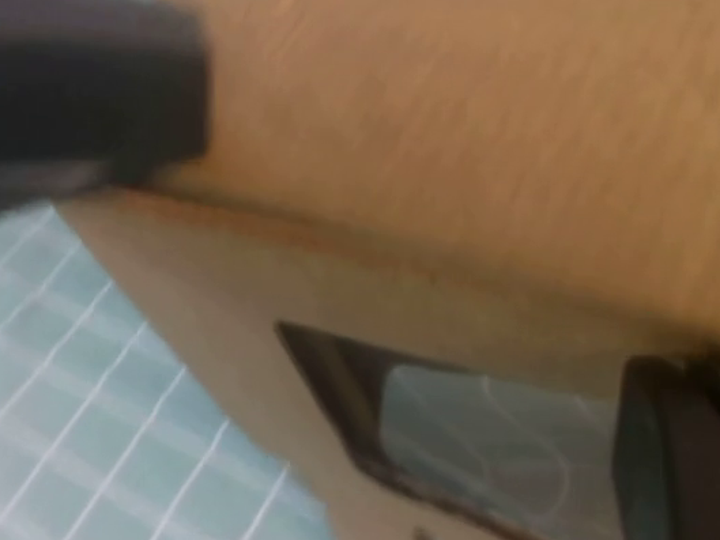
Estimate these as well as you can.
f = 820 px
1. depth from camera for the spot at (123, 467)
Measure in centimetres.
46.9
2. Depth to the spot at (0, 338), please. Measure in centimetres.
56.1
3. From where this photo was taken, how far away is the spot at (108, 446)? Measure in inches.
18.9
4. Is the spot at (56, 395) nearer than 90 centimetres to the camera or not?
Yes
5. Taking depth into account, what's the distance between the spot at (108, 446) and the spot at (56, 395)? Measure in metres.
0.061
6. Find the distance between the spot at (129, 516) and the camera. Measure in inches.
17.6
